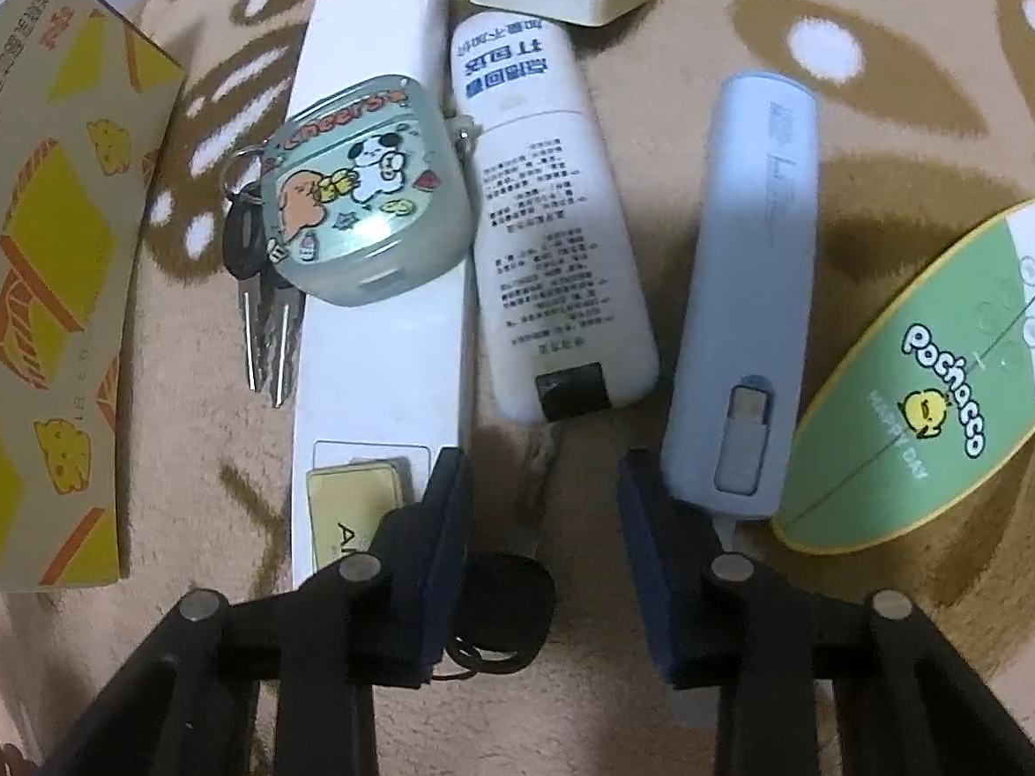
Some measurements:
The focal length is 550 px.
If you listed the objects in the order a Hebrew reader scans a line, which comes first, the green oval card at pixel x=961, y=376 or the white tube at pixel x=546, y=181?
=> the green oval card
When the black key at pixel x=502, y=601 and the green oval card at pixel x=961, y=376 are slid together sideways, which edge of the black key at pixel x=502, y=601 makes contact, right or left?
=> right
